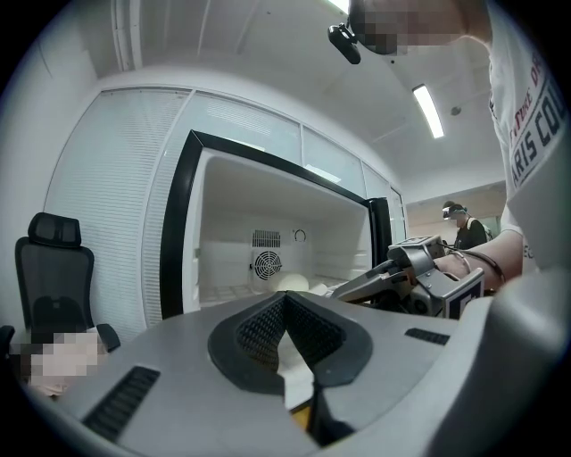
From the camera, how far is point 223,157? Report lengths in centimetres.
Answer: 13.2 cm
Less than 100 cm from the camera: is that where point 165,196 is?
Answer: yes
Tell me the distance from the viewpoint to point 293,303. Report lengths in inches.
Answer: 3.7 in
